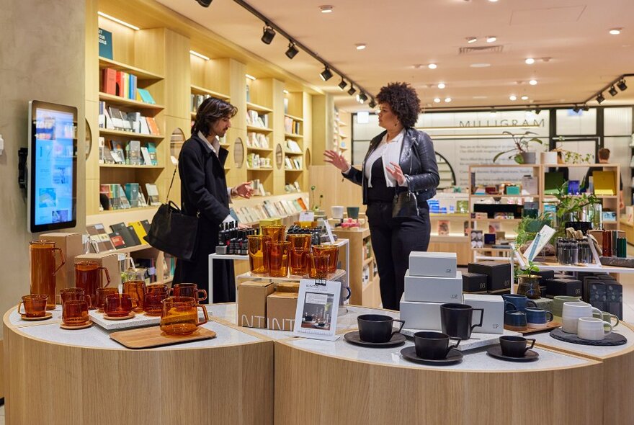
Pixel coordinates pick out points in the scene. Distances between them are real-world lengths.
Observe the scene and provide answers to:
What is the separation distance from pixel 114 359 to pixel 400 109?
8.09ft

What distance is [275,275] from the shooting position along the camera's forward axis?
2564 millimetres

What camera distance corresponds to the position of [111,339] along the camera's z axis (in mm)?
2166

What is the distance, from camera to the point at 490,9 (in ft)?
21.6

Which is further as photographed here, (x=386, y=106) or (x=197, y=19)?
(x=197, y=19)

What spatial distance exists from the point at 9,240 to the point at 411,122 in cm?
246

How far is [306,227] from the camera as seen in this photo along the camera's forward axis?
4.04 m

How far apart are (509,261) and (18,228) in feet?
9.15

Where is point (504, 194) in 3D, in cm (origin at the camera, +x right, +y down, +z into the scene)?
(257, -24, 898)

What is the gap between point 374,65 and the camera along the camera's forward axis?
10102 millimetres

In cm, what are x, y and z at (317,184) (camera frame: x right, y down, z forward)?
(1, -41, 934)

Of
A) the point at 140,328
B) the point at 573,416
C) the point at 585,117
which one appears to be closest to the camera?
the point at 573,416

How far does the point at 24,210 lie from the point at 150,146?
301cm

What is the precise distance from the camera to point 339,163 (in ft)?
13.9

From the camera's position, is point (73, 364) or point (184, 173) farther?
point (184, 173)

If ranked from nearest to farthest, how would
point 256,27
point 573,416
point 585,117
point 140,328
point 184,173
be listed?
point 573,416
point 140,328
point 184,173
point 256,27
point 585,117

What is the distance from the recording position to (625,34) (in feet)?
25.7

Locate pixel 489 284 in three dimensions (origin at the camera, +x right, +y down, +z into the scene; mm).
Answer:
(700, 294, 2660)

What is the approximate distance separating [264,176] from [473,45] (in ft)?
13.1

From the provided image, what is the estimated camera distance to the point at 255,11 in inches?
260

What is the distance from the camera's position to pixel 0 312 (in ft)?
12.4

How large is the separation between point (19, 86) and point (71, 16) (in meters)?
0.65

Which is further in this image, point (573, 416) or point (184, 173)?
point (184, 173)
